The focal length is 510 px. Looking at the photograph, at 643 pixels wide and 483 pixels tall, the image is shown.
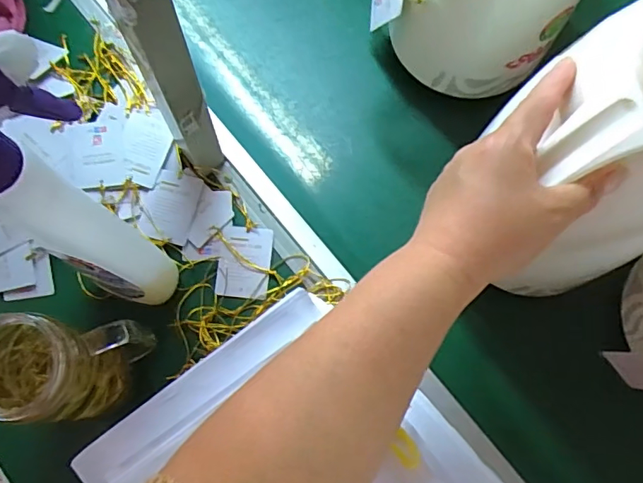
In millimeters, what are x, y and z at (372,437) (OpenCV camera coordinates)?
(27, 103, 257)

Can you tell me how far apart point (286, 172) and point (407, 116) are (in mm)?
144

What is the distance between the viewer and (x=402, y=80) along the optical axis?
1.879 ft

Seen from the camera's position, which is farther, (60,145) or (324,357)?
(60,145)

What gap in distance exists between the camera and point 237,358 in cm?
37.7

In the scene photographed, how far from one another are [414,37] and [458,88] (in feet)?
0.217

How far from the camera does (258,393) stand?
253 millimetres

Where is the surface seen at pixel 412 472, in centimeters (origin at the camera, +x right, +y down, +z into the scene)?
(6.0, 15.4, 32.5)

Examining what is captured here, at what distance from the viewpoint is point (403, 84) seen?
0.571m

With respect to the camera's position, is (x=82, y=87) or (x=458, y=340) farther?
(x=82, y=87)

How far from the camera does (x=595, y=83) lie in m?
0.306

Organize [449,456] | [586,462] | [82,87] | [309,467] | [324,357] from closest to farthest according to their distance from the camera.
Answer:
1. [309,467]
2. [324,357]
3. [449,456]
4. [586,462]
5. [82,87]

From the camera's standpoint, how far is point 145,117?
0.524m

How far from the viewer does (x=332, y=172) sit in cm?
53.7

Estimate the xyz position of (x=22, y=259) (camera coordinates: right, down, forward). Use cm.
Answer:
(-29.7, 1.9, 48.3)

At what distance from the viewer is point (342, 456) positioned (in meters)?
0.243

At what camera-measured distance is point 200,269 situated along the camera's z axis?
487mm

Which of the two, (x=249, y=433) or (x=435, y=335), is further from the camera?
(x=435, y=335)

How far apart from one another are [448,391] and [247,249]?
23.1 centimetres

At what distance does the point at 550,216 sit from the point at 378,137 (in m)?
0.294

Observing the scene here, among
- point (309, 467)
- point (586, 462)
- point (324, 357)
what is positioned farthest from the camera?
point (586, 462)

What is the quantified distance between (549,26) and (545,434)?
36.4cm

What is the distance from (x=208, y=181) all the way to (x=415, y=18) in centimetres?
24.4
